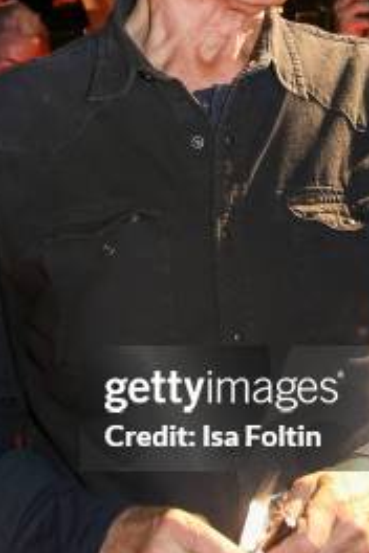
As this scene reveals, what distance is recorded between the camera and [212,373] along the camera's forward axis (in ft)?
5.85

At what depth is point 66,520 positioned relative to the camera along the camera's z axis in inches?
66.3

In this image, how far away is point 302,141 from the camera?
1.83 meters

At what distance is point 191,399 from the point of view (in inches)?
70.2

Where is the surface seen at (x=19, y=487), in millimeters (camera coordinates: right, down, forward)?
(-205, 261, 1708)

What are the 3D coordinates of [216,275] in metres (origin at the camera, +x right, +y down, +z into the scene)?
(0.04, 0.00, 1.78)

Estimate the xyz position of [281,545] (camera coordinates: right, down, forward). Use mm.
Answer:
(107, 295, 1511)

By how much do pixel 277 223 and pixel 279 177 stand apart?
0.21 feet

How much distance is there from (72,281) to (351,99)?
0.46 metres

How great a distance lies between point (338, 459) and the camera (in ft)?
5.85

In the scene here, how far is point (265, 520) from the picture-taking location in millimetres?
1549

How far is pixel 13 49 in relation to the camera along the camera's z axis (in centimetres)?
461

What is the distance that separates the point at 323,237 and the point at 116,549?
19.3 inches

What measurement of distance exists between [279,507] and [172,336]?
30 cm

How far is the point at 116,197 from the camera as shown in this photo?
70.2 inches

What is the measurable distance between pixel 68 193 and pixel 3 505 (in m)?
0.41

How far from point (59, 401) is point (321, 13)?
4236 mm

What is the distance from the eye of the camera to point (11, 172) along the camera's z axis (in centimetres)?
180
